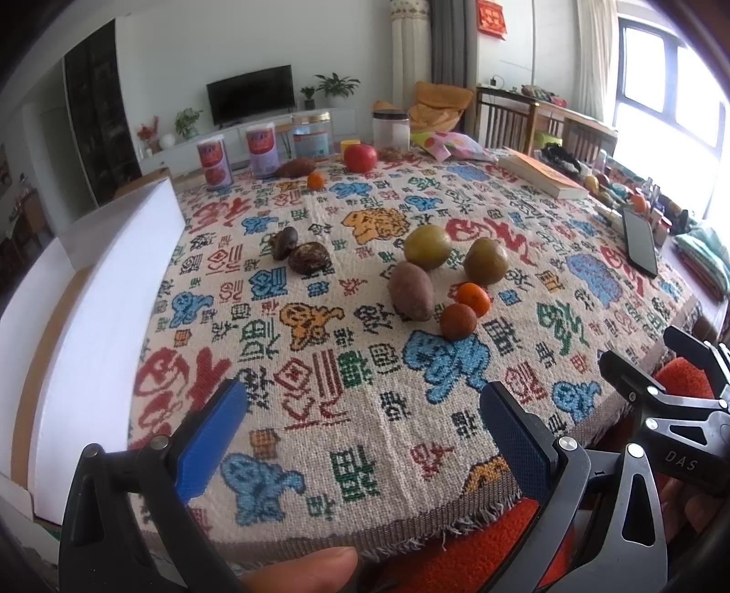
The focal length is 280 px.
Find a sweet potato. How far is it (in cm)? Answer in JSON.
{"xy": [411, 292], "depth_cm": 23.1}
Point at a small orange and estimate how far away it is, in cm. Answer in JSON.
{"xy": [474, 299], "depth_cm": 23.1}
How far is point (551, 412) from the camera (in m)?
0.17
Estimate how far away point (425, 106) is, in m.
1.97
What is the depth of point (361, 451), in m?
0.17
